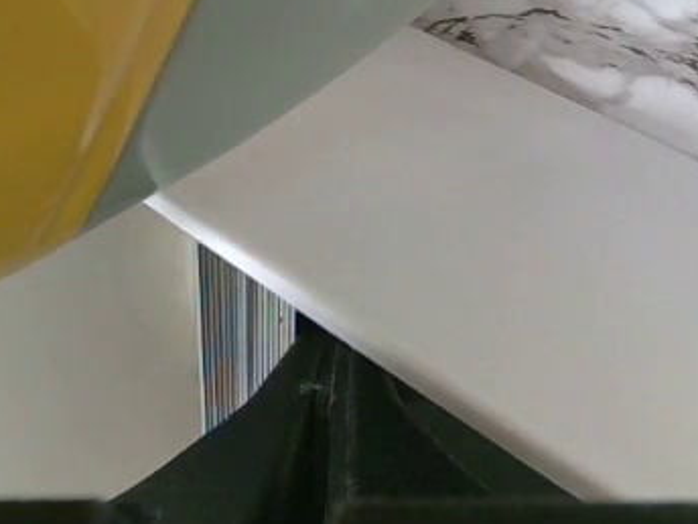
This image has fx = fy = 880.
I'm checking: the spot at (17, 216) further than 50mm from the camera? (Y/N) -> Y.
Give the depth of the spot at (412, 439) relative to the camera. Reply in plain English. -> I'd say 94mm.
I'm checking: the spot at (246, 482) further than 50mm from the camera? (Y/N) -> Y.
